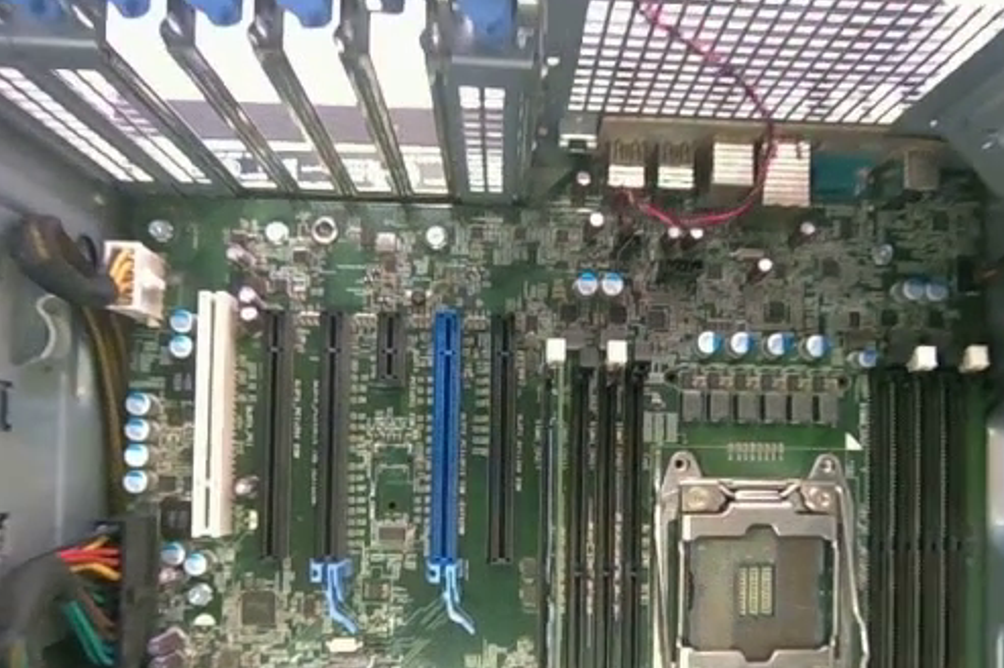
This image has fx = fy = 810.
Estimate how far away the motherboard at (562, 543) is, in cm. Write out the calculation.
True span ≈ 30.2 cm
Opposite edges: (164, 555), (979, 532)
Span in pixels = √((979 - 164)² + (555 - 532)²) = 815 px
Distance from the camera = focal length × true span / span in pixels = 810 × 30.2 / 815 = 30.0 cm
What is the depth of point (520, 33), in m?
0.19
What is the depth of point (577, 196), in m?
0.30
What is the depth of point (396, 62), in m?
0.20
